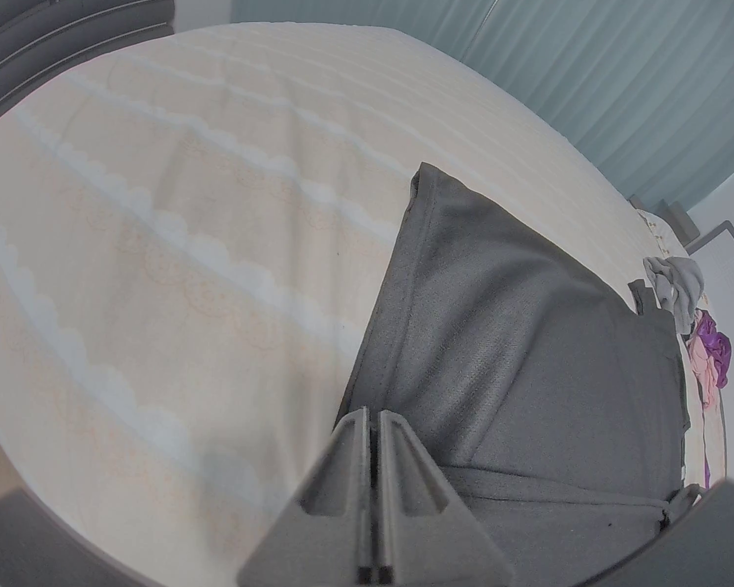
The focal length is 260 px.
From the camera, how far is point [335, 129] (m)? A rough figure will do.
~0.19 m
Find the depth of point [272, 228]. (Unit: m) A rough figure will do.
~0.13 m
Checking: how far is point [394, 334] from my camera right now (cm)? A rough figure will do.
~12 cm
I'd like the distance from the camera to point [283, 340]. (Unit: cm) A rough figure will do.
~11 cm
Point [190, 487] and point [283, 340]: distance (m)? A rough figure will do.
~0.07 m
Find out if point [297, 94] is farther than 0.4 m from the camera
no
